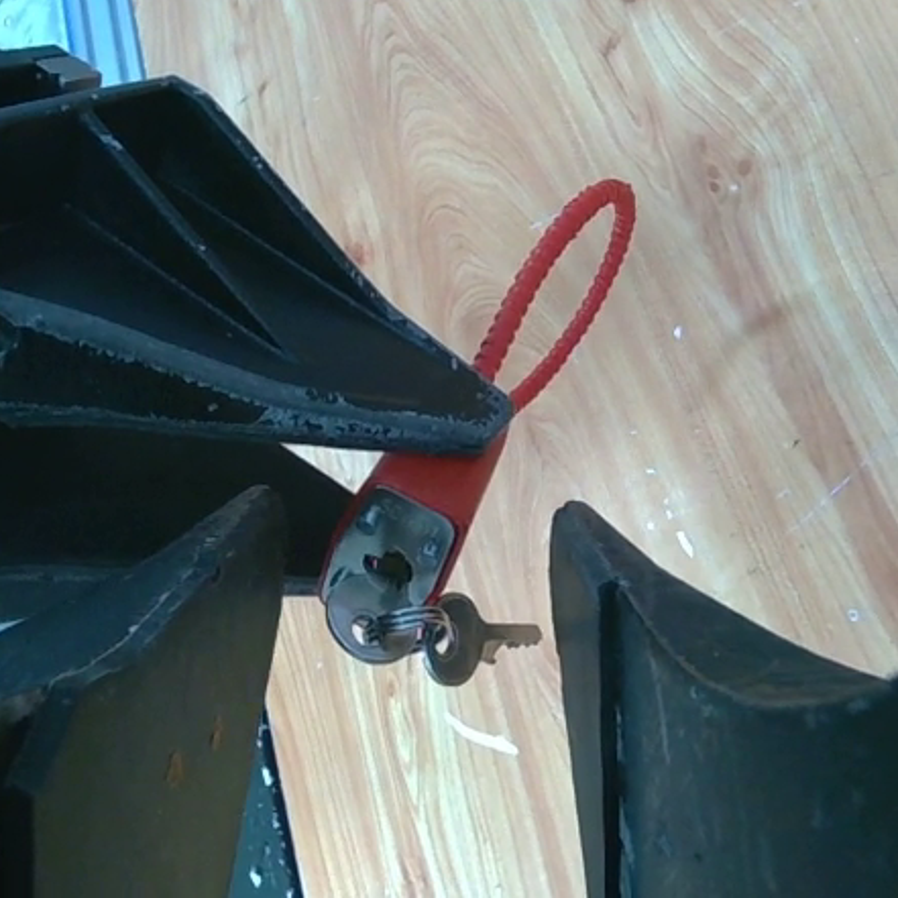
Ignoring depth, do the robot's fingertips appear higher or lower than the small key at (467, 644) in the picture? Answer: higher
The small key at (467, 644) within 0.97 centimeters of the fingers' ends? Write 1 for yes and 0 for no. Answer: 0
